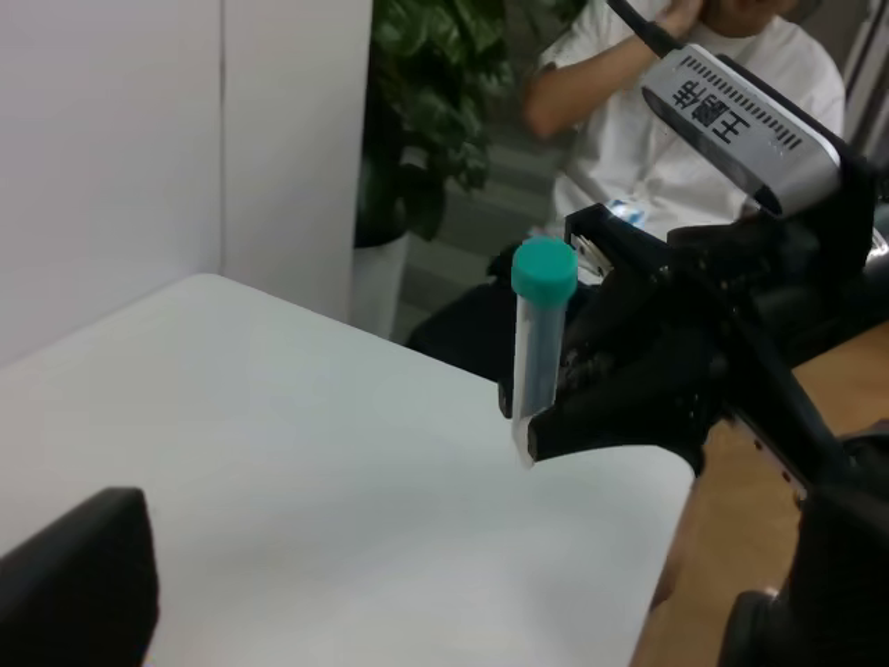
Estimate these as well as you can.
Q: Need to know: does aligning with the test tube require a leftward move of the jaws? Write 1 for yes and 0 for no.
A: 0
